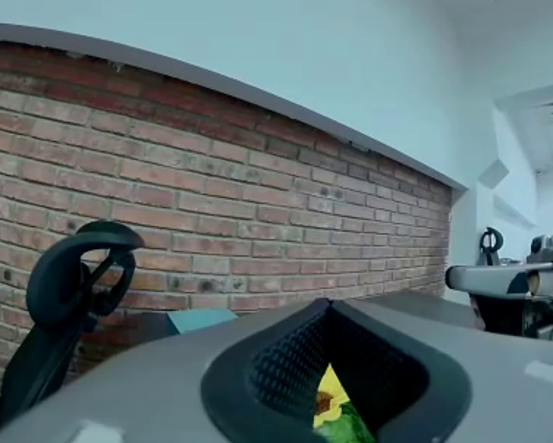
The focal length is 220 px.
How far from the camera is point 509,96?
871 millimetres

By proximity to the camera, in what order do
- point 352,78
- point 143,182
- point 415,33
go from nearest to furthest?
point 143,182, point 352,78, point 415,33

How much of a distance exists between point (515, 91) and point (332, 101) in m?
1.57

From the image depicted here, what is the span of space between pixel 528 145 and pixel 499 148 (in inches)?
142.39

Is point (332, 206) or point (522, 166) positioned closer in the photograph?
point (332, 206)

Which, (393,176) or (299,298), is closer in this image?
(299,298)

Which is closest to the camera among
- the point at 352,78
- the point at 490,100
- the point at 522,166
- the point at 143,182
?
the point at 143,182

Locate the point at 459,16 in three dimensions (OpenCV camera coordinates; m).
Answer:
(1.645, -1.972, 1.107)

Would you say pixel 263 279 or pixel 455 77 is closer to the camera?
pixel 263 279

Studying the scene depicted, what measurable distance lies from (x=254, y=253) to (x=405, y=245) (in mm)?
815

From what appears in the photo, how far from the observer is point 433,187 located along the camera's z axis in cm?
115.2

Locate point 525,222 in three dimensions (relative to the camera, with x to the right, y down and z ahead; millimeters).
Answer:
(4423, 158, 2449)

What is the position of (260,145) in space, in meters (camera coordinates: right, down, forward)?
(-0.059, -0.247, 0.711)

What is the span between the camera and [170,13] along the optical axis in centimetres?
43.9

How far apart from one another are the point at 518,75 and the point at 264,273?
83.14 inches

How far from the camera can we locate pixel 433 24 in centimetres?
96.1

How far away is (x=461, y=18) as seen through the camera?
1099 millimetres

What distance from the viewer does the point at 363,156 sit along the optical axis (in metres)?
0.89

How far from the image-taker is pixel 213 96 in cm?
63.6

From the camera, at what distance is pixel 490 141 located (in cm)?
101.0

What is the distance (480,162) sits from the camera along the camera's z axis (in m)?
1.07

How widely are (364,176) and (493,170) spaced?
1.13 metres

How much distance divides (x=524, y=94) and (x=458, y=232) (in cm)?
117.8
